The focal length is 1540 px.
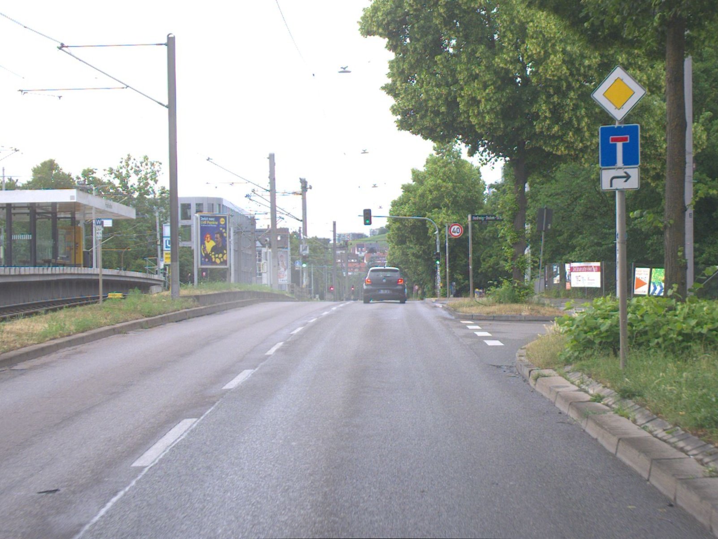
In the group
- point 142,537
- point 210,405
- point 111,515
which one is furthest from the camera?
point 210,405

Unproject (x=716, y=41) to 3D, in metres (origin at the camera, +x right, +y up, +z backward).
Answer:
(4.61, 2.92, -19.77)

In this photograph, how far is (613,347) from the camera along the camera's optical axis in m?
17.3

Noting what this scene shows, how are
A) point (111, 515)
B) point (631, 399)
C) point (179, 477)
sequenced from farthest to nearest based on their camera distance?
point (631, 399) → point (179, 477) → point (111, 515)

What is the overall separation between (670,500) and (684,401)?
3086 millimetres

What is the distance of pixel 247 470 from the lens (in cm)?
1029

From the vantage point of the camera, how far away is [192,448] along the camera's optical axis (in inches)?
460

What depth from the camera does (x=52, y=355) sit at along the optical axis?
72.6ft

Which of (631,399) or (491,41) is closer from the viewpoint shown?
(631,399)

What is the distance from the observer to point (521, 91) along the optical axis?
122 ft

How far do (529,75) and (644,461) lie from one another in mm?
27139

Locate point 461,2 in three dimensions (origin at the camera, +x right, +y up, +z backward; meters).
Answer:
(2.47, 6.39, -36.98)

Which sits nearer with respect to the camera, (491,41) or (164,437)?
(164,437)

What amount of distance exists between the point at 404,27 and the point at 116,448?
28.4 meters

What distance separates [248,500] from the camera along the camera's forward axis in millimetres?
9212

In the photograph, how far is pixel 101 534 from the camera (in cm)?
809

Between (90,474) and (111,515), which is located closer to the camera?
(111,515)

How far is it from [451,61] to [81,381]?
2145cm

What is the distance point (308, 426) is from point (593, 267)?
52.2m

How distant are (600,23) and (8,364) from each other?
8896 millimetres

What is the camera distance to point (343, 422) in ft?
44.3

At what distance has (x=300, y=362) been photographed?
20.5 m

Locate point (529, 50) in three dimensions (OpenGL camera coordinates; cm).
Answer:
(410, 521, -3695)
